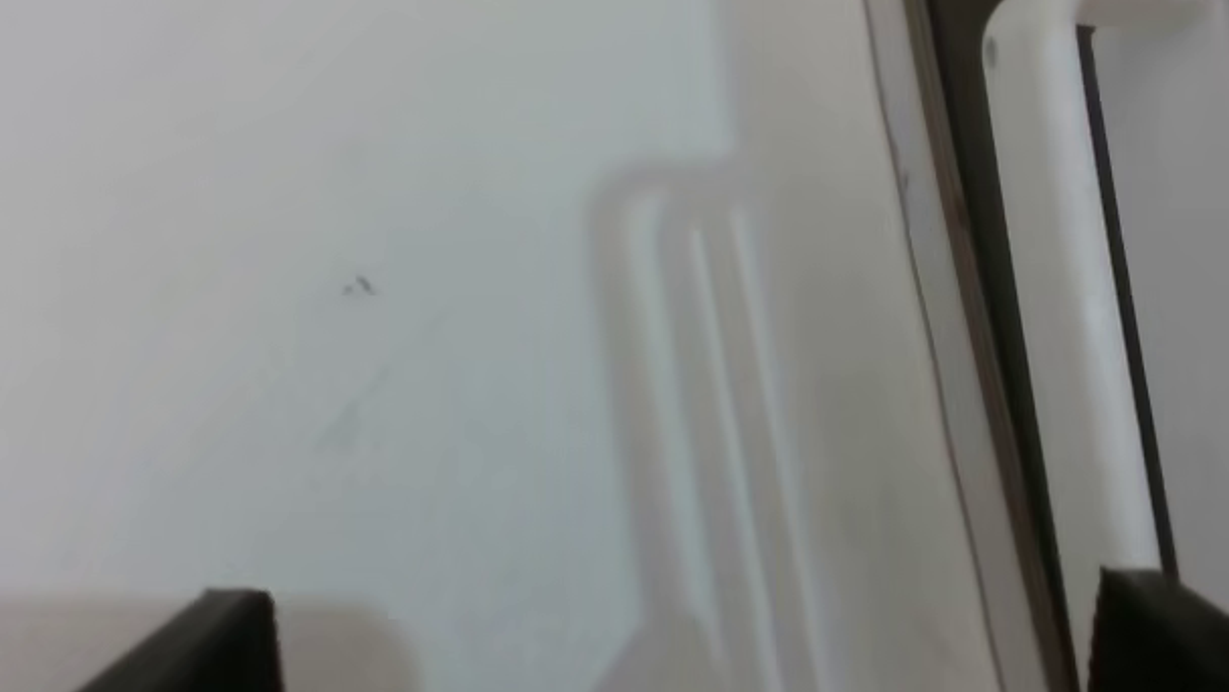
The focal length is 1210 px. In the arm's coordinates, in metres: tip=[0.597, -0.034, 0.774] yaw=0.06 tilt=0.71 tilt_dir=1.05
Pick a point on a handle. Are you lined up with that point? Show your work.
Handle: at (1094, 249)
Where the gripper would land if it went straight down: (531, 627)
Gap right in the image ≈ 0.039 m
Gap up in the image ≈ 0.041 m
Image right, in the arm's axes = (cos(yaw), sin(yaw)) = (cos(0.06), sin(0.06)) = (0.998, 0.060)
Image up, in the arm's axes = (-sin(yaw), cos(yaw)) = (-0.060, 0.998)
Move = gap right × image right + gap up × image up = 0.039 × (0.998, 0.060) + 0.041 × (-0.060, 0.998) = (0.036, 0.043) m
Goal = tip + move = (0.597, -0.034) + (0.036, 0.043) = (0.633, 0.009) m
Length of the move = √(0.036² + 0.043²) = 0.056 m
Lined up (within 0.02 m)? 0.056 ≥ 0.02, so no
